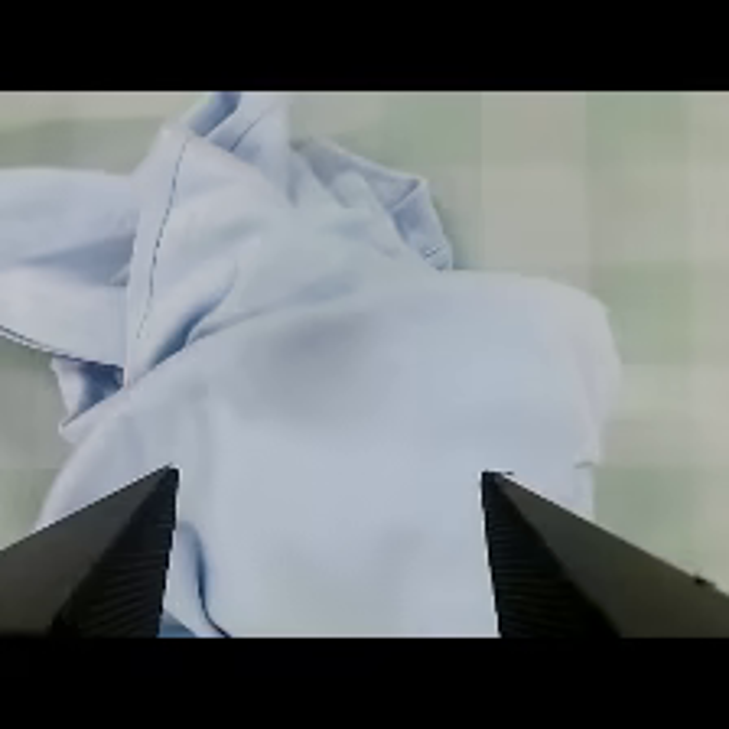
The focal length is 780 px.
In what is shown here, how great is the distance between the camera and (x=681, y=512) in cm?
30.2

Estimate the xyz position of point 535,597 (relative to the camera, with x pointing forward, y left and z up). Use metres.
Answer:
(0.101, -0.025, -0.028)

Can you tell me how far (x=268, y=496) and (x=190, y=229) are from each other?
9.9 cm

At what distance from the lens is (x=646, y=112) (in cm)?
30.4

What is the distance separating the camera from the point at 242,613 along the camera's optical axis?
27.8 cm

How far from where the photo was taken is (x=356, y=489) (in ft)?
0.926

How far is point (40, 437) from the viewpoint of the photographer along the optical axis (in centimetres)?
30.4

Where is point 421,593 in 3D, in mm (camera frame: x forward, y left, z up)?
(284, -30, -79)

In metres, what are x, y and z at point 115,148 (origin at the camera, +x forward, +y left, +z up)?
(0.306, 0.088, 0.090)

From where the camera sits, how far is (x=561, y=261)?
30.4 cm

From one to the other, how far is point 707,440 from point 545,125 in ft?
0.453

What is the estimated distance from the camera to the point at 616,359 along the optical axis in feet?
0.985

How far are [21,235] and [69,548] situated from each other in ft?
0.728

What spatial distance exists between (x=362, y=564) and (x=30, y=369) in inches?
5.84

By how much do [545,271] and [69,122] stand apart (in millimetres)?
194

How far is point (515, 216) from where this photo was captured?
0.999 feet

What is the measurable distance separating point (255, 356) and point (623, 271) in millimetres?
146

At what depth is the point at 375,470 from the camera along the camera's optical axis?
11.13 inches
